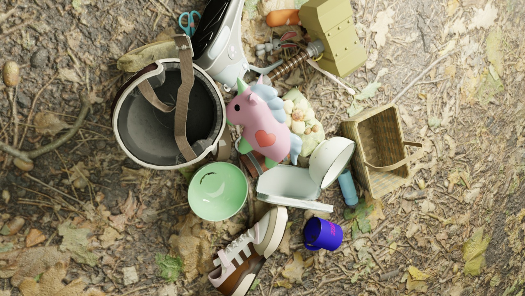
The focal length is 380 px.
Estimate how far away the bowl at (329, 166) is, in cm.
101.0
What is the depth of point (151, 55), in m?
0.82
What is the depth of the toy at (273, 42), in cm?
94.2
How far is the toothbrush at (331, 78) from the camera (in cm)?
103.1
